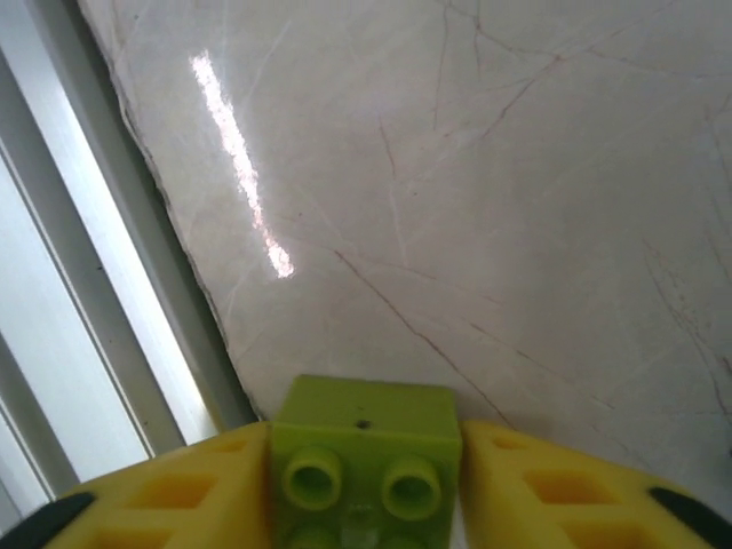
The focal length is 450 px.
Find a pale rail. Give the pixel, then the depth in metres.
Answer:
(69, 320), 0.095 metres

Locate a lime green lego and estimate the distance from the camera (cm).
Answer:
(364, 442), 7.5 cm

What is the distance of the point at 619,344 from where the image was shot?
8.5 centimetres

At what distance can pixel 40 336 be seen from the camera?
0.096 meters

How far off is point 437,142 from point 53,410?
0.101 meters

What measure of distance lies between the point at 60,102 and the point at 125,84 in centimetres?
1.4

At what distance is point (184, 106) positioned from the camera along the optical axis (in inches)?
3.25

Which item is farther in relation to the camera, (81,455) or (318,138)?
(81,455)

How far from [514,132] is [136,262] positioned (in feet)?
0.251

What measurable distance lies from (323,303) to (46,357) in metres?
0.063

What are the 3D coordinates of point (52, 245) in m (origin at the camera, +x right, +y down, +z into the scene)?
(-0.063, -0.006, 0.091)

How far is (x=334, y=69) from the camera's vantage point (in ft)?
0.258

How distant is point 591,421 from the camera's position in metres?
0.089

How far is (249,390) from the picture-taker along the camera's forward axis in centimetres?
9.5

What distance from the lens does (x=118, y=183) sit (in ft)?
0.287

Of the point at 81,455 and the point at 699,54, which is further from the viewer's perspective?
the point at 81,455

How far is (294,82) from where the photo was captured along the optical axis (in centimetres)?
8.0

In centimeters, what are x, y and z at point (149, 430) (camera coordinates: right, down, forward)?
(-4.7, 3.5, 10.0)
